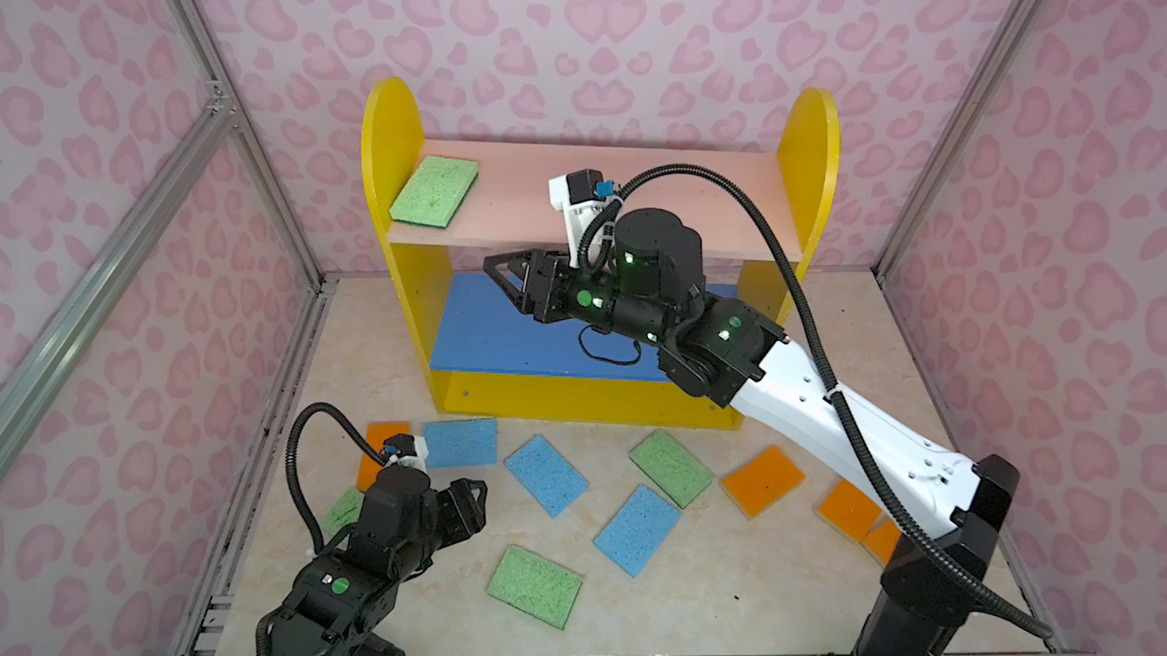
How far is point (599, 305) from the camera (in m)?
0.552
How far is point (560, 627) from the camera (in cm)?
80.1
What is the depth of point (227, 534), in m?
0.939
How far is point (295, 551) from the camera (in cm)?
87.8
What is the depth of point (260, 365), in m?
1.092
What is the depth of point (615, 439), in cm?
98.8
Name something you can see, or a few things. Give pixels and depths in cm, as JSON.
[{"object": "green sponge", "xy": [521, 579], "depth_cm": 83.0}, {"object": "green sponge", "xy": [659, 454], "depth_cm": 94.8}, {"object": "green sponge", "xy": [436, 192], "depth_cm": 72.7}]
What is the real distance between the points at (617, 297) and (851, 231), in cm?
85.4
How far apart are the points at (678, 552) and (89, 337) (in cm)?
78.7
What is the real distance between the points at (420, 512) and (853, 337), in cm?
88.3
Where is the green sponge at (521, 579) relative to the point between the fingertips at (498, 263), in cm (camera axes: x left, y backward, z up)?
-1.0, -19.2, -42.1
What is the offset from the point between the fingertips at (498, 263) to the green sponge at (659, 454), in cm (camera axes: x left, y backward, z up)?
-22.0, -31.0, -27.3
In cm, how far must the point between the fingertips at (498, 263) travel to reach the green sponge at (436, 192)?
15.7
